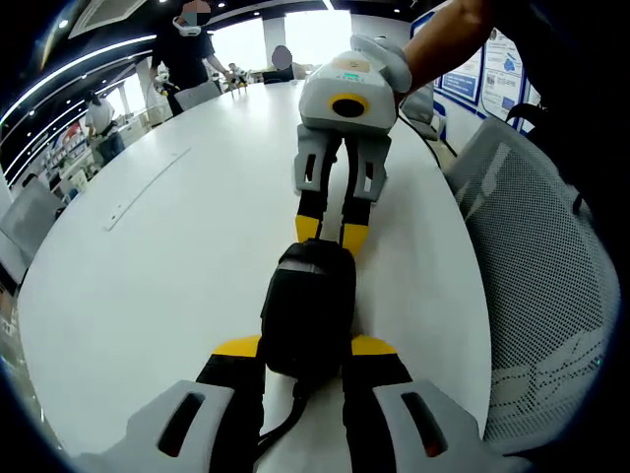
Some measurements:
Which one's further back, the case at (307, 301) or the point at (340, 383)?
point at (340, 383)
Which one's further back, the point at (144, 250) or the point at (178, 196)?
point at (178, 196)
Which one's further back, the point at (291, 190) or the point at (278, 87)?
point at (278, 87)
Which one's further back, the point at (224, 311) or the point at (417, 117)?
point at (417, 117)
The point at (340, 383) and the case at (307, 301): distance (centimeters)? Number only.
9.7
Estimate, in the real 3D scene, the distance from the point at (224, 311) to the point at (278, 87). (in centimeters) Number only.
144.1
